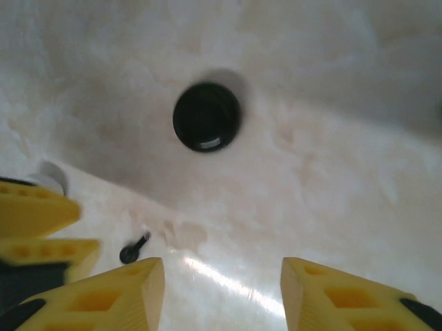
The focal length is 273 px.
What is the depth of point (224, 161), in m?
0.197
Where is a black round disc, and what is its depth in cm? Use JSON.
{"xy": [206, 117], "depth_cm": 18.0}
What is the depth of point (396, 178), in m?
0.156
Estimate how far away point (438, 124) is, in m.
0.147
